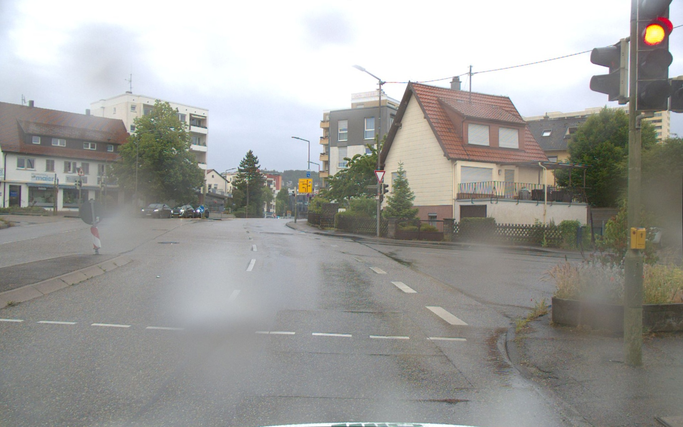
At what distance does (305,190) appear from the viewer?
205ft

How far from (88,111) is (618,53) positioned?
275 feet

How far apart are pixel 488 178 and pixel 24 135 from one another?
60.2 m

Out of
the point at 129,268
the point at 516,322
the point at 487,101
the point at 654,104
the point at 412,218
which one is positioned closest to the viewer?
the point at 654,104

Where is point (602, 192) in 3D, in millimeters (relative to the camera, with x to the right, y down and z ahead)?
(18207, -1211, 40923)

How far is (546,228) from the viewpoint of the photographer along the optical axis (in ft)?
84.4

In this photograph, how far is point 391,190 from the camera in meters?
38.3

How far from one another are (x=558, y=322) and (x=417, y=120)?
29.3m

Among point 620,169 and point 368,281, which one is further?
point 620,169

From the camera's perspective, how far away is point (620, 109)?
40.2 m

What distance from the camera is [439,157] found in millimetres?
33899

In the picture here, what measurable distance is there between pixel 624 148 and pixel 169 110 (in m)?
54.4

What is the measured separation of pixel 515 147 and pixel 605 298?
30.1m

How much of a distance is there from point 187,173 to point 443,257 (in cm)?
5946

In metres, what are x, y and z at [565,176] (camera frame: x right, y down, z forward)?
(15.78, -2.31, 41.58)

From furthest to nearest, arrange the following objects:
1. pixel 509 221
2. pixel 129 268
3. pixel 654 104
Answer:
pixel 509 221 > pixel 129 268 > pixel 654 104

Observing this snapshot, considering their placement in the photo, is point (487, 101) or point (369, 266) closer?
point (369, 266)

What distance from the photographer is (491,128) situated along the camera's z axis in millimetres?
34893

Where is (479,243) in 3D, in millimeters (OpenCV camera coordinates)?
(6147, 1486, 26630)

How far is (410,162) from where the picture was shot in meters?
36.5

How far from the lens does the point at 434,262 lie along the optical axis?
17.0 meters

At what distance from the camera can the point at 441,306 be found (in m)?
9.43

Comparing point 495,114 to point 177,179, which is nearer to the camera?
point 495,114
